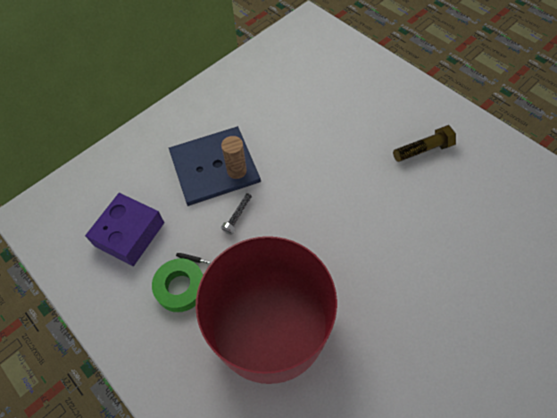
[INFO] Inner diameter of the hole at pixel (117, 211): 22 millimeters
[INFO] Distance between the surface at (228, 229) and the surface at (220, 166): 115 millimeters
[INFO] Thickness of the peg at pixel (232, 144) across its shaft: 29 millimeters
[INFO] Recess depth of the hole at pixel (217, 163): 8 millimeters
